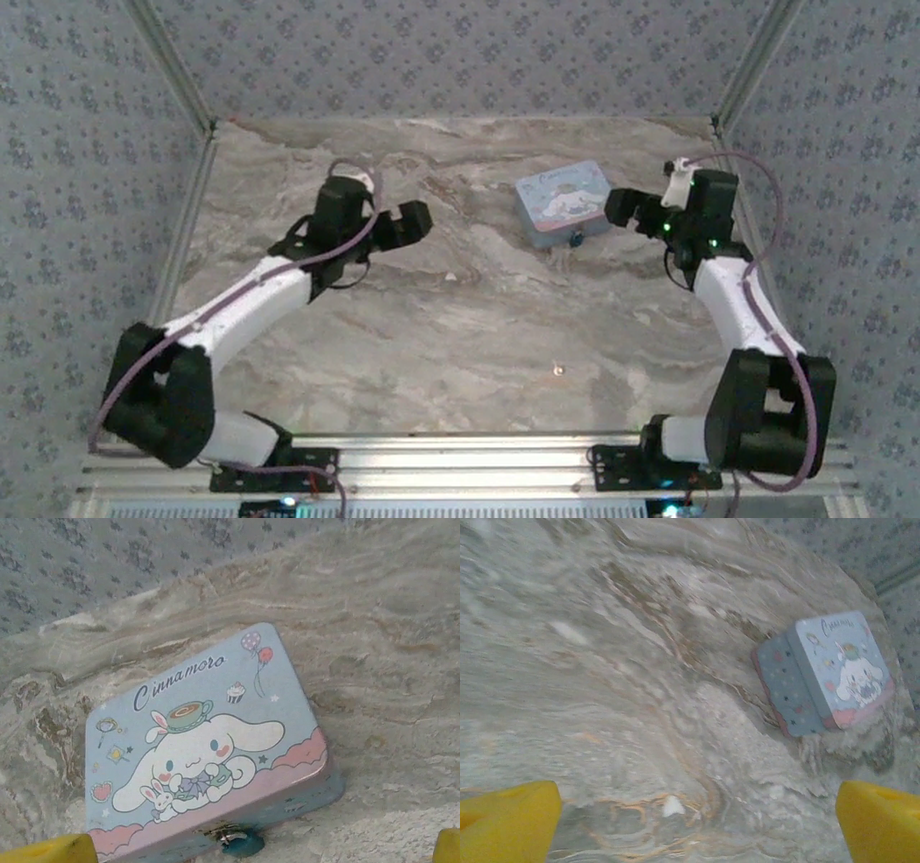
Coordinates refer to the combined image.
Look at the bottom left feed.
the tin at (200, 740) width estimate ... 17.2cm
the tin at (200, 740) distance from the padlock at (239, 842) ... 7.7cm
